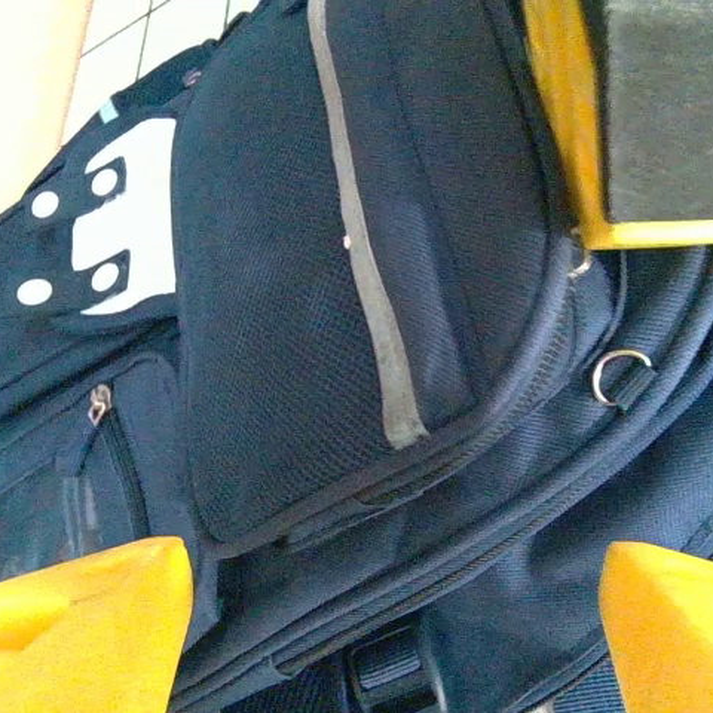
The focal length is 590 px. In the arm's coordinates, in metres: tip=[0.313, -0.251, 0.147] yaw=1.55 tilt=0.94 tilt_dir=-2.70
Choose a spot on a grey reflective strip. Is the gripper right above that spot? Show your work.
Grey reflective strip: pixel (404, 427)
Going straight down, the gripper lands at: (540, 573)
Gap right in the image ≈ -0.011 m
Gap up in the image ≈ 0.030 m
Image right, in the arm's axes = (cos(yaw), sin(yaw)) = (cos(1.55), sin(1.55)) = (0.021, 1.000)
Image up, in the arm's axes = (-sin(yaw), cos(yaw)) = (-1.000, 0.021)
Move = gap right × image right + gap up × image up = -0.011 × (0.021, 1.000) + 0.030 × (-1.000, 0.021) = (-0.030, -0.010) m
Goal = tip + move = (0.313, -0.251) + (-0.030, -0.010) = (0.283, -0.261) m
Distance to move = √((-0.030)² + (-0.010)²) = 0.032 m
Lined up (within 0.02 m)? 0.032 ≥ 0.02, so no
